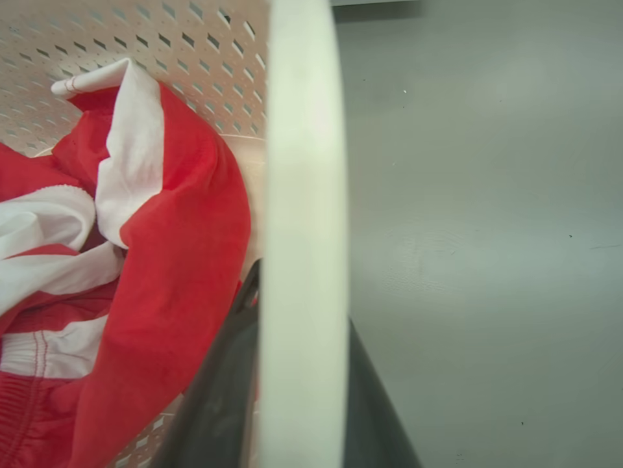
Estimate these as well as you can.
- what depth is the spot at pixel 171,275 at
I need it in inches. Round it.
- 5 inches
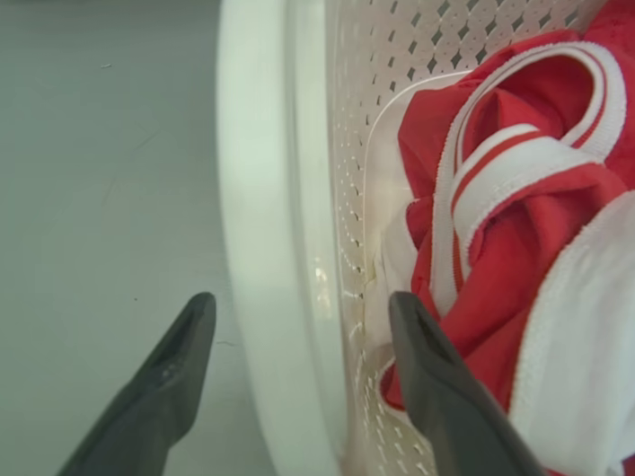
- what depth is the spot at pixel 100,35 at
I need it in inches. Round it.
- 10 inches
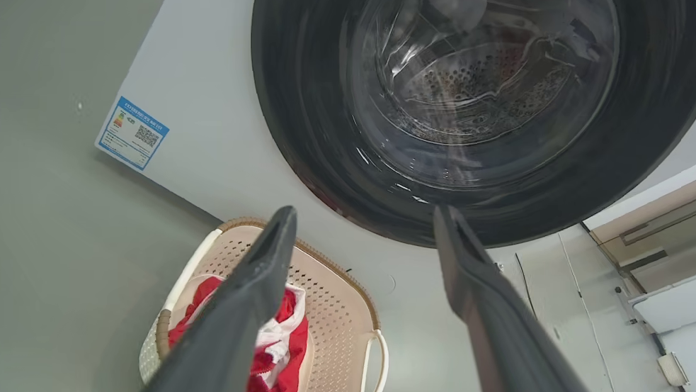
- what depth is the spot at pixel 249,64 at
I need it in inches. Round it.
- 16 inches
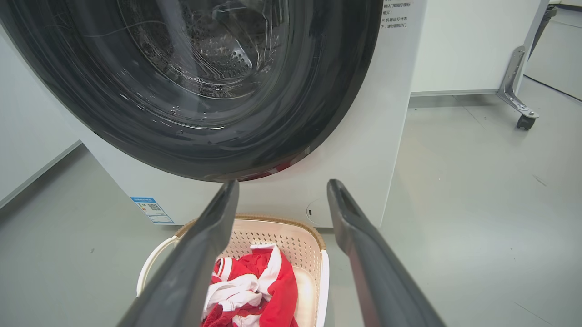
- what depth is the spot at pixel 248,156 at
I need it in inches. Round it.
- 15 inches
